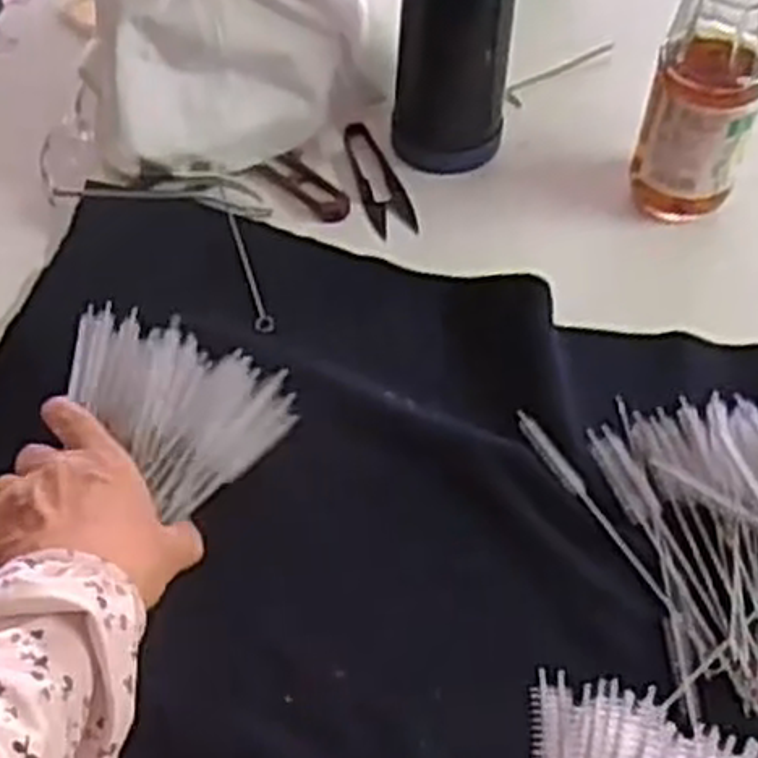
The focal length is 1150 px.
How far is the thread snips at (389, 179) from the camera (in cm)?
72.9
